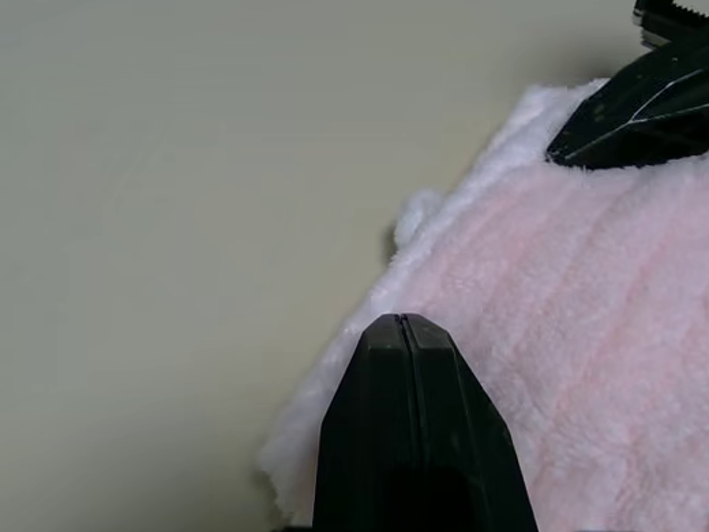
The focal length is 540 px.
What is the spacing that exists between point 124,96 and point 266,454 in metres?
0.17

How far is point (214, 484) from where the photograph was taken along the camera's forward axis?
12.1 cm

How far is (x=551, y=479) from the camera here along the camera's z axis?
93 millimetres

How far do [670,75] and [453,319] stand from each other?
0.10 m

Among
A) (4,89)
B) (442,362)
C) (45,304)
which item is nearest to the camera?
(442,362)

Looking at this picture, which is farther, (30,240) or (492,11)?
(492,11)

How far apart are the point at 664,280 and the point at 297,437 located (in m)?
0.09

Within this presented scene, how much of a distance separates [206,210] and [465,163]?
9.2 centimetres

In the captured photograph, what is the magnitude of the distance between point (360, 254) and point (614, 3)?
0.21 metres

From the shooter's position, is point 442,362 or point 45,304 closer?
point 442,362

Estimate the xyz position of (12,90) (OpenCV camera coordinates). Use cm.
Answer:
(-14.6, -7.5, 22.7)

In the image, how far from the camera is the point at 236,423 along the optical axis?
0.428 ft

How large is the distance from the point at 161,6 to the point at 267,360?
0.729 feet

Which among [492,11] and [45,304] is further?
[492,11]

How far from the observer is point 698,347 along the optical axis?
0.10m

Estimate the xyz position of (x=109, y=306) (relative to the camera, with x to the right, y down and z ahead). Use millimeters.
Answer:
(-71, 12, 154)

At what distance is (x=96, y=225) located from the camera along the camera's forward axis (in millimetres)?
175

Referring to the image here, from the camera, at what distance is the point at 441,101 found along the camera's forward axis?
0.716ft

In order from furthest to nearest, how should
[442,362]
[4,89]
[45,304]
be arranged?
[4,89], [45,304], [442,362]

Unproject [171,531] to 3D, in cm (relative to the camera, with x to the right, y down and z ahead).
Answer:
(-4.0, 5.8, 11.5)

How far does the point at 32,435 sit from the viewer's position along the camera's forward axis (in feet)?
0.42

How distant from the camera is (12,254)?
6.58 inches

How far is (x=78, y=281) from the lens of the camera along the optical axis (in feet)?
0.52
